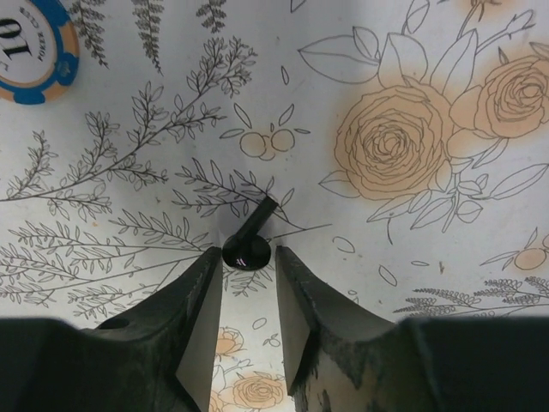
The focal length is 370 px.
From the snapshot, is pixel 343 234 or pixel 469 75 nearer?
pixel 469 75

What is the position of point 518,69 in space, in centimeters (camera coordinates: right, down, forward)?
(7.6, -4.3, 12.1)

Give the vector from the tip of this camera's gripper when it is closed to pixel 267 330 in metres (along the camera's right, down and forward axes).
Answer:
(0.007, 0.038, 0.023)

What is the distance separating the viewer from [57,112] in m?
0.125

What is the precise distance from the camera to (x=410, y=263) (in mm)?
154

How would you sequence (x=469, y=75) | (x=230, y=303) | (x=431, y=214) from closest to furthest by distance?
(x=469, y=75), (x=431, y=214), (x=230, y=303)

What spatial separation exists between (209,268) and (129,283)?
6.3 centimetres

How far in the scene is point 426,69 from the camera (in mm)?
121

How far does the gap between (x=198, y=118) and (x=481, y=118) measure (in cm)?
9.5

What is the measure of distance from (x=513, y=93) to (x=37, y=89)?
6.18 inches

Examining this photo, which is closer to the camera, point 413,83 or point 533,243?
point 413,83

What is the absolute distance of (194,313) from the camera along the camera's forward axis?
0.083 metres

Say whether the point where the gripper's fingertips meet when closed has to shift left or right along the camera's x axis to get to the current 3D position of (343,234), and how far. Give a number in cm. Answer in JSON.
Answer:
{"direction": "right", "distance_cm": 3.7}

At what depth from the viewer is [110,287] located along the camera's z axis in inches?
6.30

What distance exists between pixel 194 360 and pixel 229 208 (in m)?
0.071

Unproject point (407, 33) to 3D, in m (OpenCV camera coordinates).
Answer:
(0.040, -0.052, 0.116)

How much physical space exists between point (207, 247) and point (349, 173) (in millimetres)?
63

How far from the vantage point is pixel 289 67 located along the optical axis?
120 mm

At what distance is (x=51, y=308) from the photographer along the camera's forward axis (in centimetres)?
16.6

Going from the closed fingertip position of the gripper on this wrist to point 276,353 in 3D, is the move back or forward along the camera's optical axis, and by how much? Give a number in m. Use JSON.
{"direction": "forward", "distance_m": 0.030}

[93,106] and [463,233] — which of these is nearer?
[93,106]

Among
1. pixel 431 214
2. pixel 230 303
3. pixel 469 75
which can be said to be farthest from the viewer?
pixel 230 303

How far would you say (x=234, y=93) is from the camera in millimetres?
123

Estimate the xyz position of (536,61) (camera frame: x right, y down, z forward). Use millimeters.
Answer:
(81, -45, 120)

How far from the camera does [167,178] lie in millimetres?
137

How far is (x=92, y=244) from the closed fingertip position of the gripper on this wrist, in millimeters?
66

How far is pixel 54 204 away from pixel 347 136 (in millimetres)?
115
